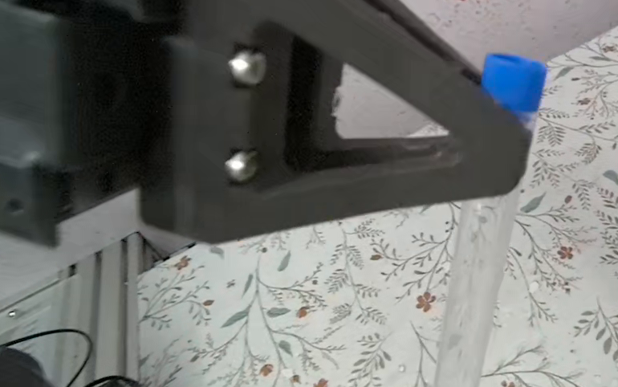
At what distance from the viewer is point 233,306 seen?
0.548 metres

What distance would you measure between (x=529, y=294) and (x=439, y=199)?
319 millimetres

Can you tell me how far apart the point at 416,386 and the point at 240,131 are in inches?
12.39

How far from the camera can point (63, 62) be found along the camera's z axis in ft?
0.374

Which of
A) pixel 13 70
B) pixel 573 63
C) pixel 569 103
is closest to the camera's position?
pixel 13 70

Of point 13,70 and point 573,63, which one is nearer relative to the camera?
point 13,70

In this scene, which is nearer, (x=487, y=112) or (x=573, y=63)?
(x=487, y=112)

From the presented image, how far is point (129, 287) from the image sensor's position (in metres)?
0.639

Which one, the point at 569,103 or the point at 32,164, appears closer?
the point at 32,164

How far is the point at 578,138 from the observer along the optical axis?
0.508 m

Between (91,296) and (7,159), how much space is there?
1.847ft

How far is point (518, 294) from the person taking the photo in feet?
1.335

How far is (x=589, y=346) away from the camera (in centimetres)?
34.5

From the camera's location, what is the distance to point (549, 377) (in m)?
0.344

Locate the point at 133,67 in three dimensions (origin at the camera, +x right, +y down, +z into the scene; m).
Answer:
(-0.032, -0.023, 0.127)

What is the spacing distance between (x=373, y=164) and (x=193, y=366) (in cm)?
42.4

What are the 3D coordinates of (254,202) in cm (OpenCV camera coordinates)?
(-1.1, 0.2, 13.6)

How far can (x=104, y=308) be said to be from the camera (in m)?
0.627

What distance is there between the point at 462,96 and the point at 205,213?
0.214 feet

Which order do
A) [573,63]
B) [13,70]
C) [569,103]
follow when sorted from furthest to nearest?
1. [573,63]
2. [569,103]
3. [13,70]

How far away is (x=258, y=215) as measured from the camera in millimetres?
137

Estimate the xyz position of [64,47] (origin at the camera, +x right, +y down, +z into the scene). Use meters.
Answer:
(-0.039, -0.023, 0.113)

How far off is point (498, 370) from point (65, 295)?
49.0cm
